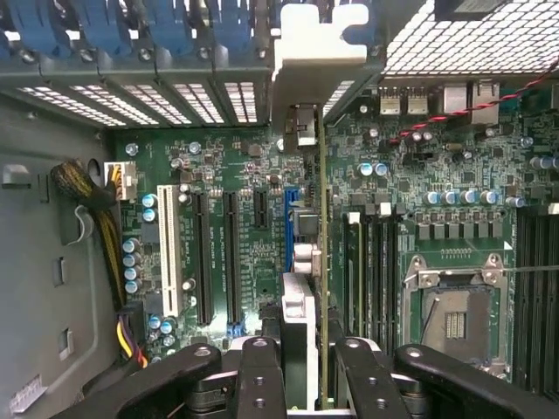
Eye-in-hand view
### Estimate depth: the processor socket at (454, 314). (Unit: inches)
Approximately 9.6 inches

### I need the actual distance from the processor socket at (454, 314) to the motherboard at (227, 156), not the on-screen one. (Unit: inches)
Approximately 7.7 inches

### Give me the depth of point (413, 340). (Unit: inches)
Approximately 9.6 inches

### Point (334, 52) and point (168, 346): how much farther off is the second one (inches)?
Approximately 5.5 inches

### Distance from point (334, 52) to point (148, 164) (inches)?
Approximately 6.7 inches

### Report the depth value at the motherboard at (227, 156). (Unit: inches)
Approximately 9.2 inches

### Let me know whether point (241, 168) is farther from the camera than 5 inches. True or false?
True

